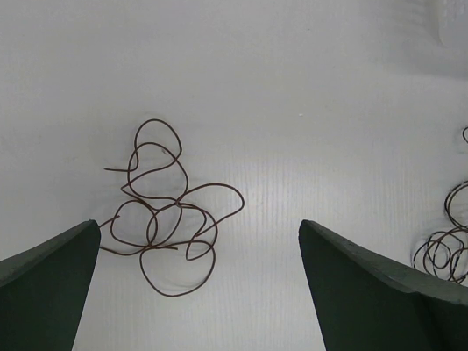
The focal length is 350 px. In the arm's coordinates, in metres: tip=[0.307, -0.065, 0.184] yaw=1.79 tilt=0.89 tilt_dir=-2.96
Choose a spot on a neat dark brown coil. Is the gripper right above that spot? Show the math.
Neat dark brown coil: at (210, 223)
Where the gripper would land: (191, 208)
Gap right in the picture ≈ 0.019 m
Gap up in the picture ≈ -0.013 m
Picture right, in the arm's axes = (cos(yaw), sin(yaw)) = (cos(1.79), sin(1.79)) = (-0.217, 0.976)
Picture up, in the arm's axes = (-sin(yaw), cos(yaw)) = (-0.976, -0.217)
Move = gap right · picture right + gap up · picture up = 0.019 · (-0.217, 0.976) + (-0.013) · (-0.976, -0.217) = (0.009, 0.021) m
New position = tip + move = (0.307, -0.065) + (0.009, 0.021) = (0.316, -0.044) m
Length of the move = √(0.009² + 0.021²) = 0.023 m
Lined up (within 0.02 m)? 0.023 ≥ 0.02, so no
